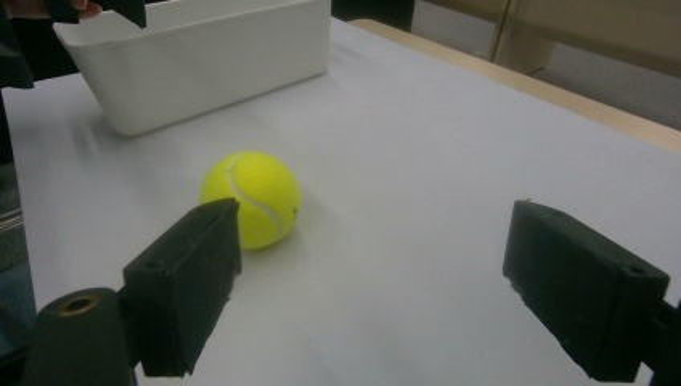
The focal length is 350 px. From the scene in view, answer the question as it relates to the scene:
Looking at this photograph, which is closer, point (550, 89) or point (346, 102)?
point (346, 102)

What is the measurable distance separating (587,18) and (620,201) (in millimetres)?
1487

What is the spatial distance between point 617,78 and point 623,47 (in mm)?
855

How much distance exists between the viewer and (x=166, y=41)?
0.32 meters

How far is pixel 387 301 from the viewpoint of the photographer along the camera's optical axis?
223mm

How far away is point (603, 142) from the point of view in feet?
1.15

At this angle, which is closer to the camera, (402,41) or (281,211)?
(281,211)

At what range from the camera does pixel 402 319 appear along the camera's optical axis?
214 mm

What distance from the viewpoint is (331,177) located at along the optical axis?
0.31 m

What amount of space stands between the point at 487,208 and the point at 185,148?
0.28 m

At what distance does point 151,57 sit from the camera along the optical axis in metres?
0.32

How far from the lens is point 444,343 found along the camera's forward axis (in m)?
0.20

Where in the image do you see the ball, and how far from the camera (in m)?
[251,198], 0.208 m

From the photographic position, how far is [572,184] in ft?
1.00

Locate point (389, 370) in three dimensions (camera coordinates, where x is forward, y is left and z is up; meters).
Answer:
(0.192, -0.028, -0.098)

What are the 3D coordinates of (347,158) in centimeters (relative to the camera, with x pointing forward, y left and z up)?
(33.0, -0.8, 3.4)

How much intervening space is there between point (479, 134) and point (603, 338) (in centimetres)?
32.1

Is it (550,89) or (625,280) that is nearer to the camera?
(625,280)
